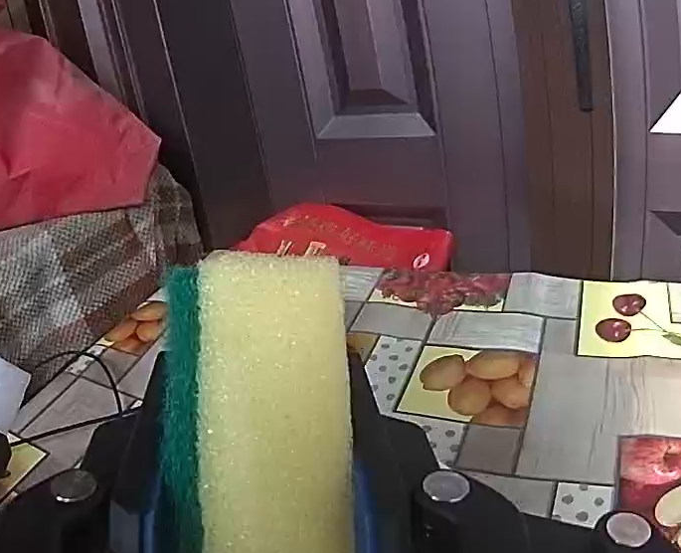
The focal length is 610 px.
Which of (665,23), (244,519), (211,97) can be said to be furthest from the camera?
(211,97)

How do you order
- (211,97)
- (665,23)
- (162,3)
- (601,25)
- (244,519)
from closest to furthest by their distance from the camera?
(244,519) → (601,25) → (665,23) → (162,3) → (211,97)

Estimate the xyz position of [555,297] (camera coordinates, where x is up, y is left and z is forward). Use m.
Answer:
(-0.027, -0.238, 0.650)

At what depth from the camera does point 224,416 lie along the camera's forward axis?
0.09m

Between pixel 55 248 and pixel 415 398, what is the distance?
47.8 centimetres

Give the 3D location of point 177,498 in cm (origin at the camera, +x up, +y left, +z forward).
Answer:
(-3.4, 2.4, 8.7)

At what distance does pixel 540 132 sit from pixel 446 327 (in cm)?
27.5

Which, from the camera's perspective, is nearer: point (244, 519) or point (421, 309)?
point (244, 519)

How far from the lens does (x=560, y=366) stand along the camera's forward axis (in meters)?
0.56

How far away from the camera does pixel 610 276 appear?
78.1cm

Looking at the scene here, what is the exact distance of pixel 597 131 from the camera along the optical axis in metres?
0.69

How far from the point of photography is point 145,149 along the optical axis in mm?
782

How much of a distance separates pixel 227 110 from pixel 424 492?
3.210 feet

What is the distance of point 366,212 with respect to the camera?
1.06m

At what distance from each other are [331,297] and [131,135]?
0.74 metres

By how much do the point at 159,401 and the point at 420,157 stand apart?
2.940 ft

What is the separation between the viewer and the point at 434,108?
900 mm

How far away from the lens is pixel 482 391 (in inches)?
21.88

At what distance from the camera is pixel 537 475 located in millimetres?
459

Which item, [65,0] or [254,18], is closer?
[65,0]

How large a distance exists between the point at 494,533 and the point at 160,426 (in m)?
0.05

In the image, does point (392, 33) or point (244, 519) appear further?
point (392, 33)

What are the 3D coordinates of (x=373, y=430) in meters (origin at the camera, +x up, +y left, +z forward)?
(-0.024, -0.006, 0.096)
